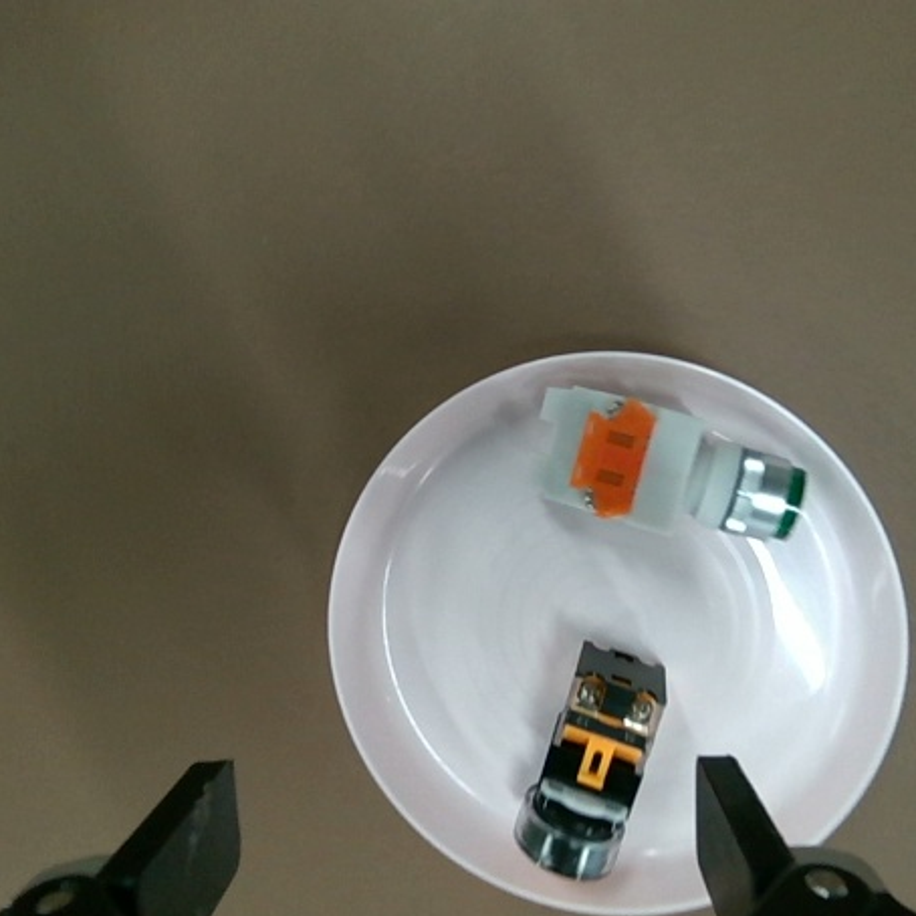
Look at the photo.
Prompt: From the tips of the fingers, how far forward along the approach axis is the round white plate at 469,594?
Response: 11.0 centimeters

